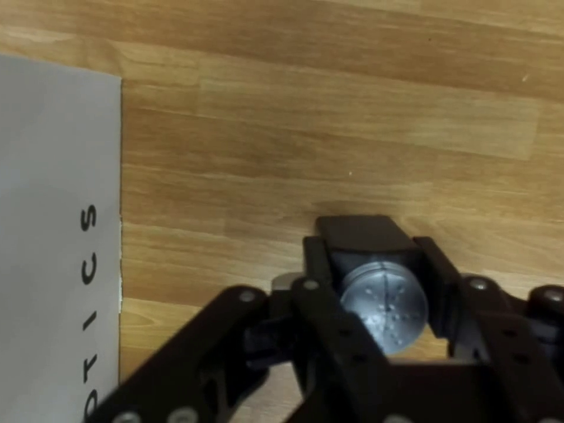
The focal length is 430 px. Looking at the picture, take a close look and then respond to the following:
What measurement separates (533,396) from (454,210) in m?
0.14

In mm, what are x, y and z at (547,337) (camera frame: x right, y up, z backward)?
(71, -34, -114)

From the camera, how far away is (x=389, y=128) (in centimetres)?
19.2

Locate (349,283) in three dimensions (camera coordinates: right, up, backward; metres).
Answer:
(0.022, -0.023, -0.140)

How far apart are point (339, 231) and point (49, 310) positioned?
10.7 centimetres

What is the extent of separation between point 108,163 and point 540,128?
190mm

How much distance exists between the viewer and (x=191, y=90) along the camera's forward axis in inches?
7.45

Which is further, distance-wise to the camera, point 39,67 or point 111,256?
point 111,256

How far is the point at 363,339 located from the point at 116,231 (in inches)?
5.53

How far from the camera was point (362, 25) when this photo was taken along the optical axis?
0.598 feet

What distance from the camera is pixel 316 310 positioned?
109 mm

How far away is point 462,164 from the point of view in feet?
0.64

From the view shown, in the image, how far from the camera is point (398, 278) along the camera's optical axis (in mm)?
138

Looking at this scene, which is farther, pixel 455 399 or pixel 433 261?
pixel 433 261

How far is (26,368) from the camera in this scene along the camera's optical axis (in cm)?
13.3

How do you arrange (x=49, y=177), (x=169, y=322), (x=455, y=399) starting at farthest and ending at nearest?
(x=169, y=322), (x=49, y=177), (x=455, y=399)

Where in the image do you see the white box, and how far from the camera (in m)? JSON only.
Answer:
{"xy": [22, 206], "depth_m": 0.124}

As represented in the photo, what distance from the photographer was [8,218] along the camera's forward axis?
4.65 inches
